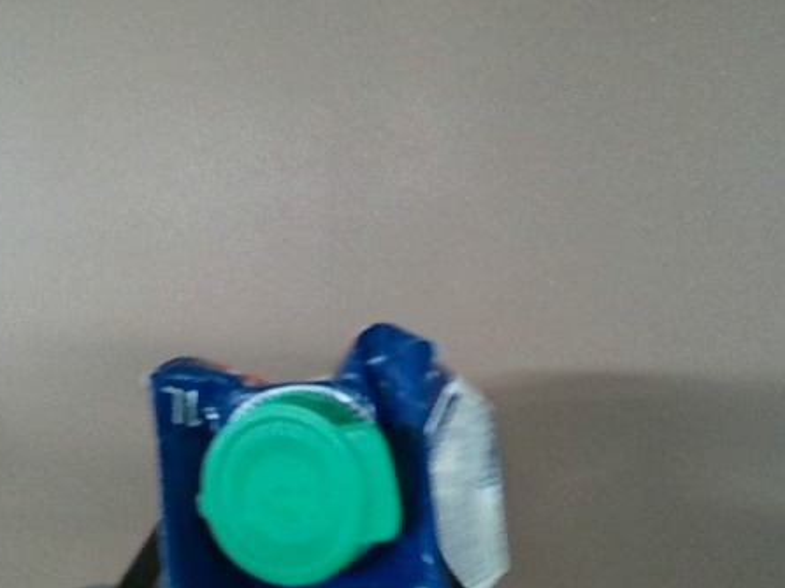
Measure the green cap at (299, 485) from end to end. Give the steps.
Real size: about 3.1 cm
Edge pixels: (215, 535), (383, 437)
Apparent size = sqrt((383 - 215)^2 + (535 - 437)^2) = 194 px
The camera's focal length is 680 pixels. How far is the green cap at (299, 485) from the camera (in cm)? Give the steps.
Distance = focal length * real size / apparent size = 680 * 3.1 / 194 = 10.9 cm
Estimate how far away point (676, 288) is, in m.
0.268
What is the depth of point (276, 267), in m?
0.329
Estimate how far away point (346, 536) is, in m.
0.104
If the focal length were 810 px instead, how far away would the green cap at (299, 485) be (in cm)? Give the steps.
Distance = focal length * real size / apparent size = 810 * 3.1 / 194 = 12.9 cm
